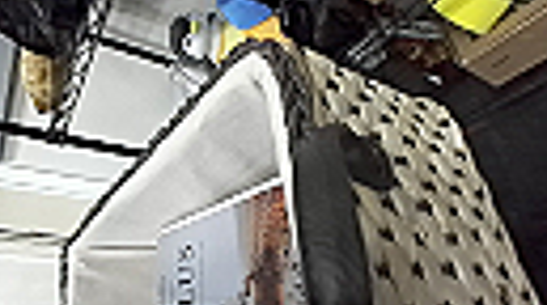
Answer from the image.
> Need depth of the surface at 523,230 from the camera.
Its depth is about 90.3cm.
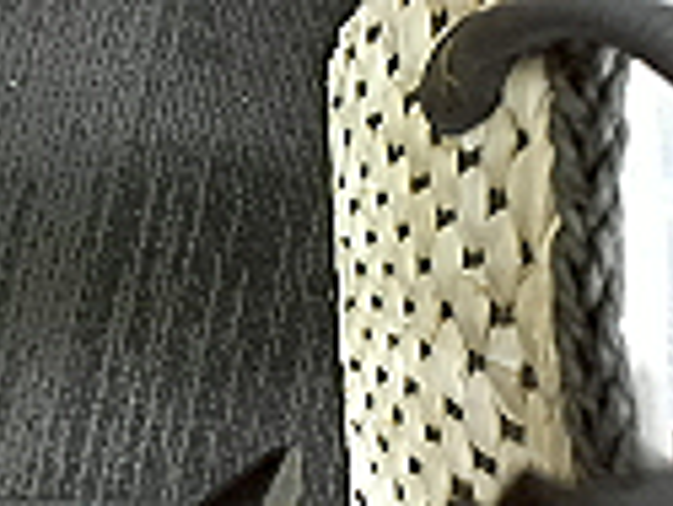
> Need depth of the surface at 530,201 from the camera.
Its depth is about 11.2cm.
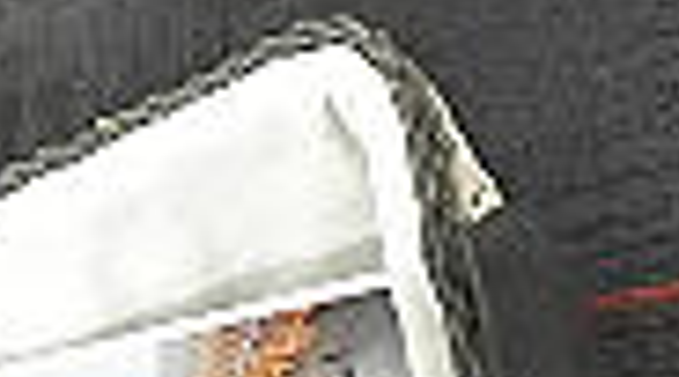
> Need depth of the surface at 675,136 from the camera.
Its depth is about 33.3cm.
